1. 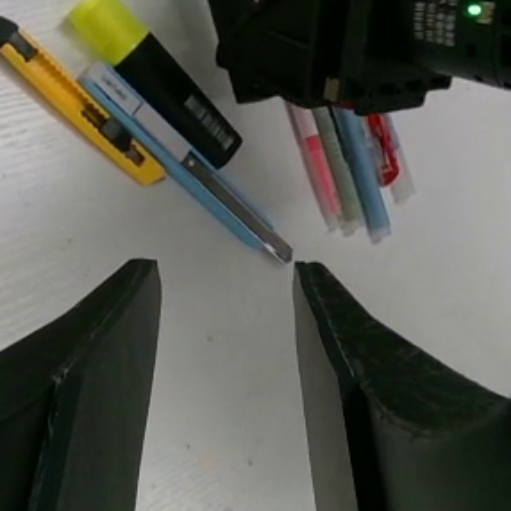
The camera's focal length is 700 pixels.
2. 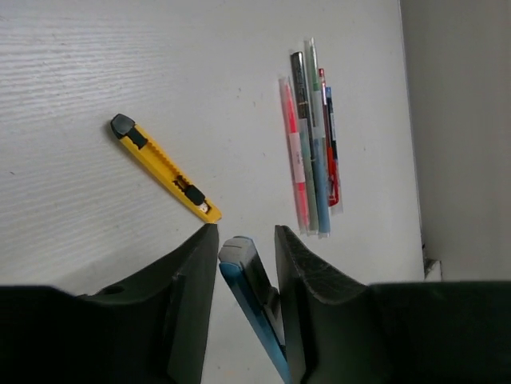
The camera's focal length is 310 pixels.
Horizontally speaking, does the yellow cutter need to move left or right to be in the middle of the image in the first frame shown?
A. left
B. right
B
